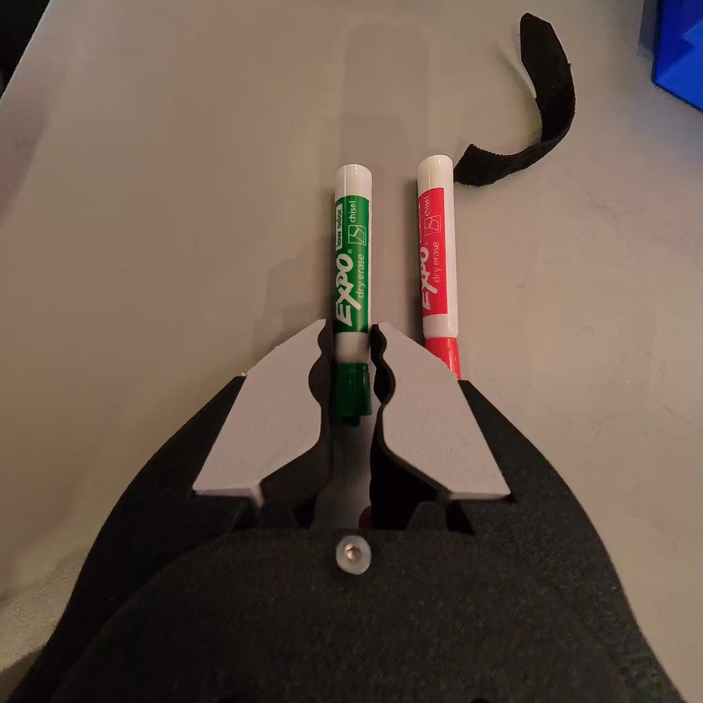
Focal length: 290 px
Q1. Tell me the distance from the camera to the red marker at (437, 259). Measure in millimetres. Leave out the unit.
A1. 146

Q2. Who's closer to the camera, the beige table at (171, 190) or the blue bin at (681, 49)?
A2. beige table

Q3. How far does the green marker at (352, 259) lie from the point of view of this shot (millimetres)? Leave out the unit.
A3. 133

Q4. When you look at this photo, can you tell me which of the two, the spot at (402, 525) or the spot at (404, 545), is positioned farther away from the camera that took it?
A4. spot at (402, 525)

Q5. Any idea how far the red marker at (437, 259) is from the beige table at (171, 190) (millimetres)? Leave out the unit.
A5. 130

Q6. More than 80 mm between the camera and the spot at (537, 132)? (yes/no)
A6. yes

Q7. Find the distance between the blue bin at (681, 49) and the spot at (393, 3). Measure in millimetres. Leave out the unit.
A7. 200

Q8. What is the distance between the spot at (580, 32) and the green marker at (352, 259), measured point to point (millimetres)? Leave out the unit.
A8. 256

